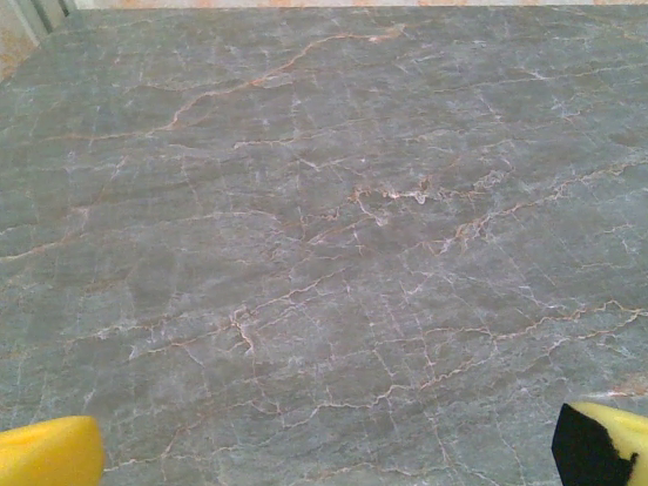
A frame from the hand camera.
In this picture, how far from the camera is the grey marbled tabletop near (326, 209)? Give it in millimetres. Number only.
230

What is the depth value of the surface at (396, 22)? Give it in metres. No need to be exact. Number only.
0.35

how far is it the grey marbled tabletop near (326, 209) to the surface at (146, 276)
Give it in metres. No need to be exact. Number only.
0.09

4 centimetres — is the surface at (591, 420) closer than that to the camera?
No.

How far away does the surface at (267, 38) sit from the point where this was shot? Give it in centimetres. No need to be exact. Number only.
35

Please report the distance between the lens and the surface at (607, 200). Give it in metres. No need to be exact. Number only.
0.22

